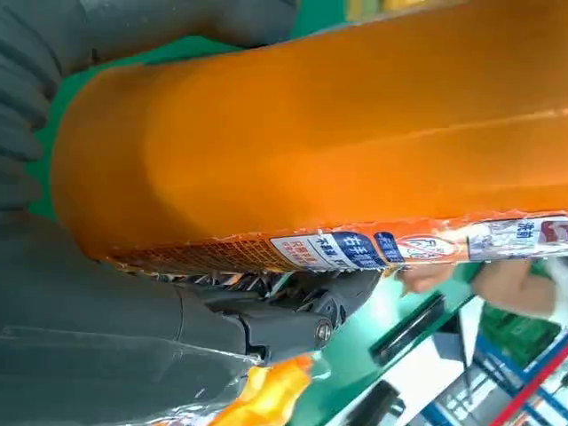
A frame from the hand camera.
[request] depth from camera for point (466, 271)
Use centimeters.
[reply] Roughly 71 centimeters from the viewpoint.
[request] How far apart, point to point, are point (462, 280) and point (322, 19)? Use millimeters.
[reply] Estimated: 613 millimeters.
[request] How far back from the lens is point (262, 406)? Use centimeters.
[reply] The camera is 42 centimeters from point (262, 406).
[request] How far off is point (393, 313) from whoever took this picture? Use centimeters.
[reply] I'd say 63 centimeters.
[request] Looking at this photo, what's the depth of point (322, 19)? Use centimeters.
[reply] The camera is 26 centimeters from point (322, 19).
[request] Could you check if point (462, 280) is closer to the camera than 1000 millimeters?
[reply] yes
